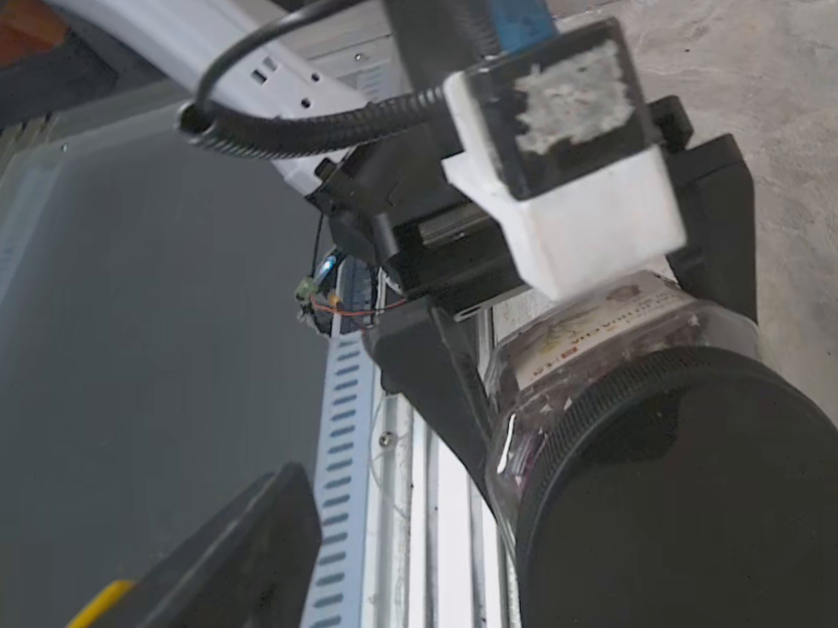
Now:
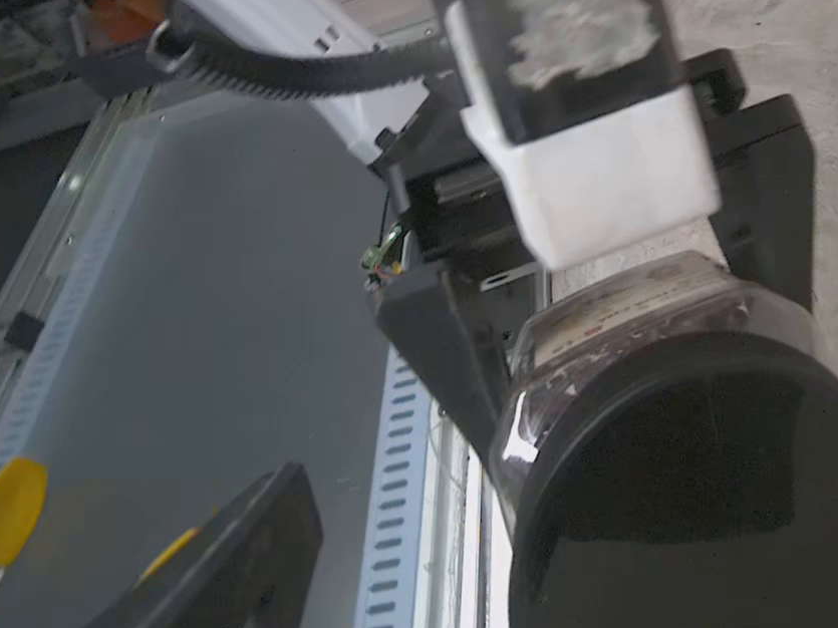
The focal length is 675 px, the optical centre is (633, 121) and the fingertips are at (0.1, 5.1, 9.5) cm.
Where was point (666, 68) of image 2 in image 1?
[642, 131]
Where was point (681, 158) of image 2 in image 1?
[656, 204]
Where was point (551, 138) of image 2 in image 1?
[550, 194]
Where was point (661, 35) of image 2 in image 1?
[636, 106]
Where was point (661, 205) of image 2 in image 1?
[640, 243]
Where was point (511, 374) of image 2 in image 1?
[489, 397]
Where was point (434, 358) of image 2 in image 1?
[416, 388]
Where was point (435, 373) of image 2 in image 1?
[429, 401]
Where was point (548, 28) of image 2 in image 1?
[547, 105]
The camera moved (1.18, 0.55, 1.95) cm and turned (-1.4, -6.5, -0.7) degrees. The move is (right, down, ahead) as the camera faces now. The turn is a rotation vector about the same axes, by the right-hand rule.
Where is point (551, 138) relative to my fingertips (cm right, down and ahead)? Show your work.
Match in image 1: (550, 194)
Lens distortion: small
With the camera's turn undone = (550, 194) rotated by (1.4, 6.5, 0.7) degrees = (626, 176)
Parallax in x = 626 - 551 = 75 px
Pixels from centre = 626 - 633 = -7 px
Depth = (focal length × move right - pixels from centre × move ahead) / parallax = (675 × 1.18 - (-7) × 1.95) / 75 = (796.5 - (-13.65)) / 75 = 810.15 / 75 = 10.8 cm
Right of the camera = (x - centre x) × depth / focal length = (551 - 633) × 10.8 / 675 = -1.3 cm
Down from the camera = (y - centre y) × depth / focal length = (138 - 121) × 10.8 / 675 = 0.3 cm
From the fingertips = (right, down, depth) - fingertips = (-1.3, 0.3, 10.8) - (0.1, 5.1, 9.5) = (-1.4, -4.8, 1.3) cm
Would closing now pinch that exact spot? no
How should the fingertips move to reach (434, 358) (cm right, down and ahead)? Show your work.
Match in image 1: (416, 388)
Lens distortion: small
With the camera's turn undone = (416, 388) rotated by (1.4, 6.5, 0.7) degrees = (496, 360)
Parallax in x = 496 - 434 = 62 px
Pixels from centre = 496 - 633 = -137 px
Depth = (focal length × move right - pixels from centre × move ahead) / parallax = (675 × 1.18 - (-137) × 1.95) / 62 = (796.5 - (-267.15)) / 62 = 1063.65 / 62 = 17.2 cm
Right of the camera ≈ -5.0 cm
Down from the camera ≈ 5.6 cm
From the fingertips = (right, down, depth) - fingertips = (-5.0, 5.6, 17.2) - (0.1, 5.1, 9.5) = (-5.1, 0.5, 7.7) cm
Would closing now pinch that exact spot? no
